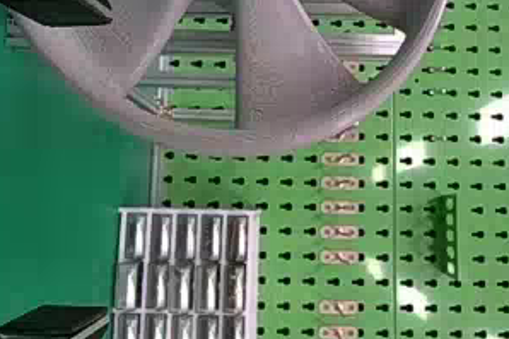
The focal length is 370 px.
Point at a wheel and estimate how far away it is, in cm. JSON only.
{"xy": [301, 96], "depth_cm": 25.2}
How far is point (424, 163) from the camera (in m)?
0.78
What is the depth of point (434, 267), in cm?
75.6
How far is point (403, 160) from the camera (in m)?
0.78
